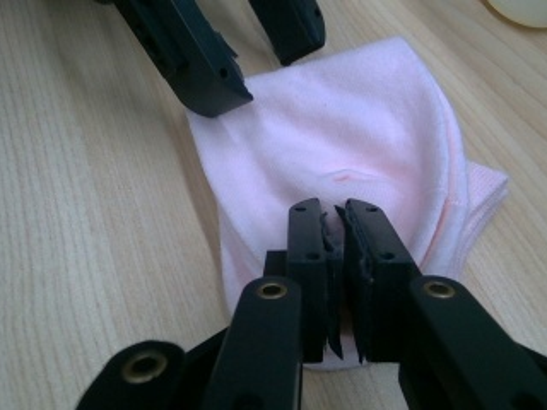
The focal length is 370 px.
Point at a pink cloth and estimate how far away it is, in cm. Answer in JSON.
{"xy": [344, 132], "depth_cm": 10.7}
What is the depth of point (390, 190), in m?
0.100
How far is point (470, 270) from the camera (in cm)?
12.4
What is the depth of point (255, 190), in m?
0.102
